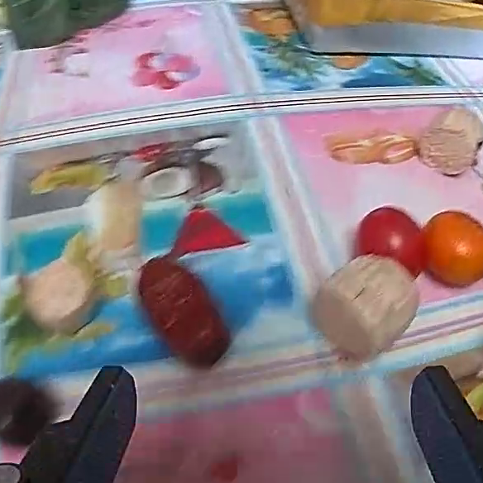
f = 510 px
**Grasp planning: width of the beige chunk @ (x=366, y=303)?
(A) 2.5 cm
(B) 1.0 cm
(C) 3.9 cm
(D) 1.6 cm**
(C)

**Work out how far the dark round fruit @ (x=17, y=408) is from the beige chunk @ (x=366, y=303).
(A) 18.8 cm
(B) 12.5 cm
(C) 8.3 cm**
(B)

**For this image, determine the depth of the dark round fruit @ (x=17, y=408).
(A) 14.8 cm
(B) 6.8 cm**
(A)

